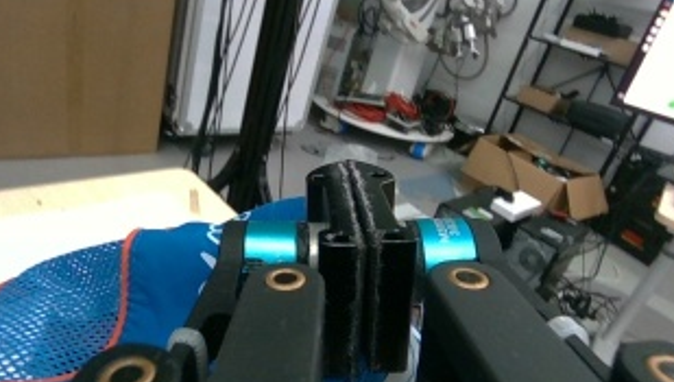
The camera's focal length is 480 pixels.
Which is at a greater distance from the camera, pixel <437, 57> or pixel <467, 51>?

pixel <437, 57>

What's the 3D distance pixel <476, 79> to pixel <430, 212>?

1.44m

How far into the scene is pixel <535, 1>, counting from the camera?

3.09m

